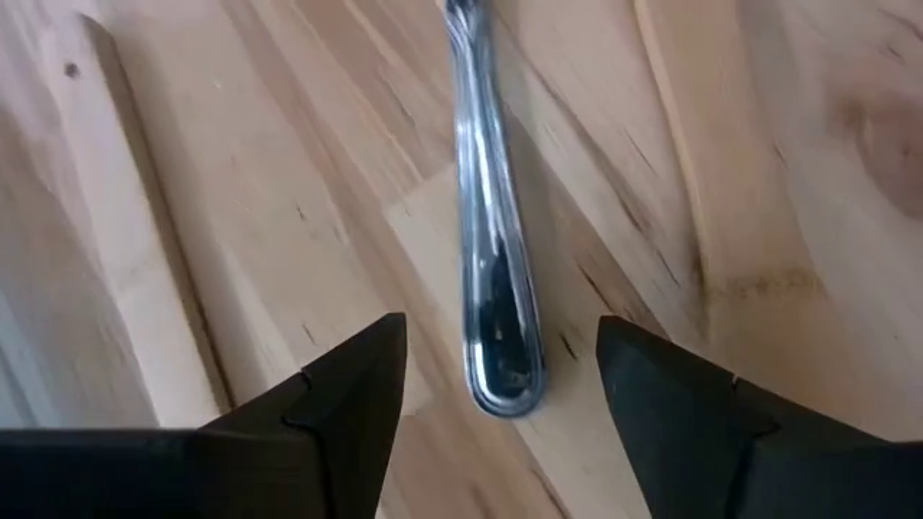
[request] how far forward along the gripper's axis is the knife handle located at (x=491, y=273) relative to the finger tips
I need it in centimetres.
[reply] 1.3 centimetres.
